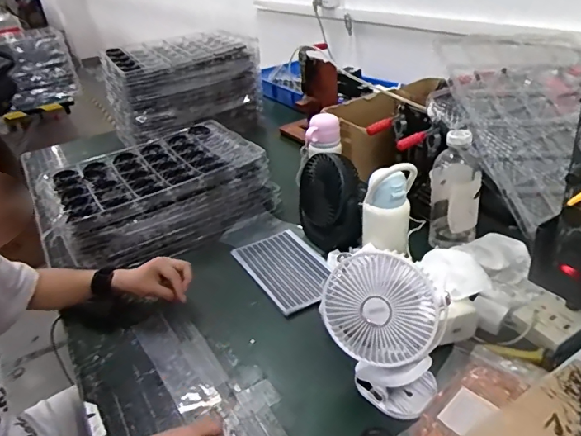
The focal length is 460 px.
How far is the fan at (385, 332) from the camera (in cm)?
60.1
